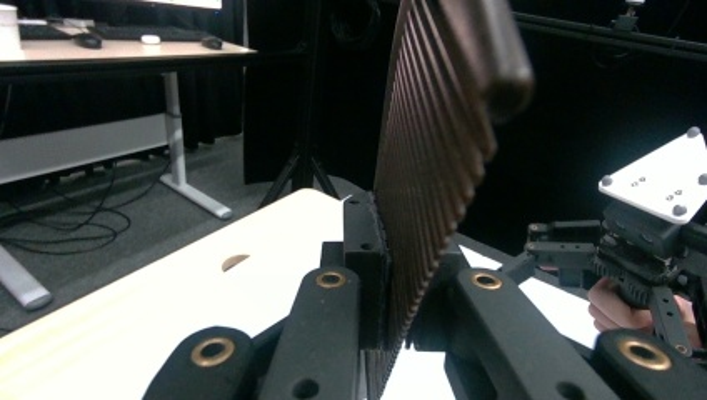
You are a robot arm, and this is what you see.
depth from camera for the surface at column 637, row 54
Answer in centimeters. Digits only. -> 100.0
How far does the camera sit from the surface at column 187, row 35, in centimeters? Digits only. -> 138.8
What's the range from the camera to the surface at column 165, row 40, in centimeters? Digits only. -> 129.3
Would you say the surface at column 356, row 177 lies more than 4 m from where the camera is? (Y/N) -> N
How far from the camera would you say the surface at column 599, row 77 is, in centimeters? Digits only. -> 106.5
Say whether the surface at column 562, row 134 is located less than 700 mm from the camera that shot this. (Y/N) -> N
